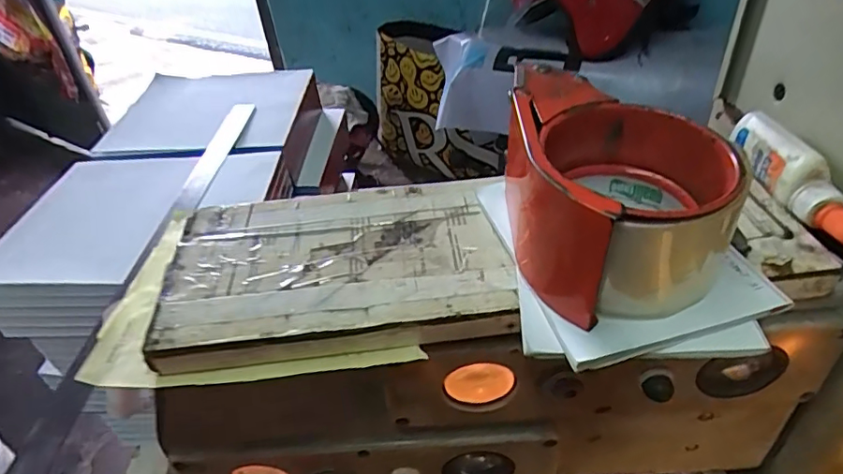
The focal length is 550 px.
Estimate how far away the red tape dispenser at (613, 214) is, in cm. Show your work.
Edge pixels: (582, 76), (584, 331)
Physical size ≈ 11.7 cm
Apparent size = √((584 − 582)² + (331 − 76)²) = 255 px
Distance from the camera = focal length × physical size ÷ apparent size = 550 × 11.7 ÷ 255 = 25.2 cm
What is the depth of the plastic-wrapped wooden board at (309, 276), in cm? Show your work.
Edge pixels: (158, 302), (514, 261)
Physical size ≈ 18.5 cm
Apparent size = √((514 − 158)² + (302 − 261)²) = 358 px
Distance from the camera = focal length × physical size ÷ apparent size = 550 × 18.5 ÷ 358 = 28.4 cm
